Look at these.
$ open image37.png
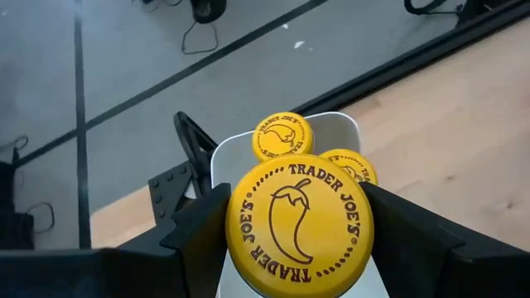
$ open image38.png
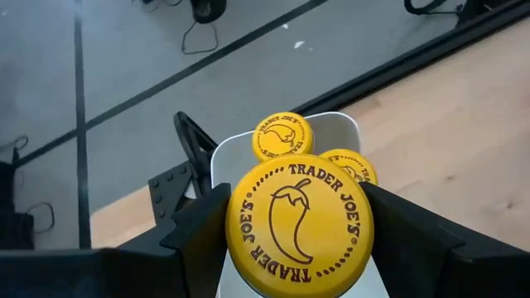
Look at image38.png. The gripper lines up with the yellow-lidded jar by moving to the right.
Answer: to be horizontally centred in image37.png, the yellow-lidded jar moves left.
